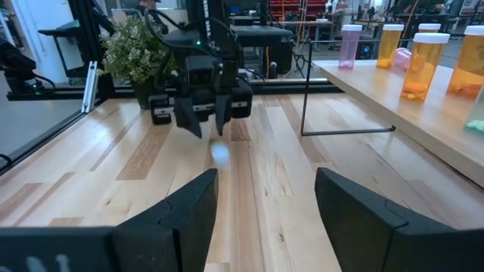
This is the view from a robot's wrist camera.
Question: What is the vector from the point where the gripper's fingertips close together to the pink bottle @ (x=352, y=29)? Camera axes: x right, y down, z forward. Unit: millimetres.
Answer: [146, -175, 246]

